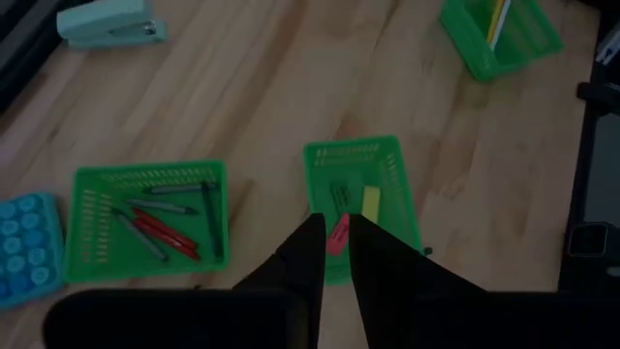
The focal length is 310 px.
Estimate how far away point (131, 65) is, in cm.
41.6
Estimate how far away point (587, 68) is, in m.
0.500
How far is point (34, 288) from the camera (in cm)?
31.5
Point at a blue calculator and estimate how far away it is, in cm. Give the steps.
Position in the image: (31, 233)
Edge pixels: (31, 194), (31, 299)
Span in the image = 299 − 194 = 105 px
Real span ≈ 10.8 cm
Distance from the camera = focal length × real span / span in the image = 310 × 10.8 / 105 = 31.9 cm
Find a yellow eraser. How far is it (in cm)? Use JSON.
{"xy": [371, 190], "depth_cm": 39.9}
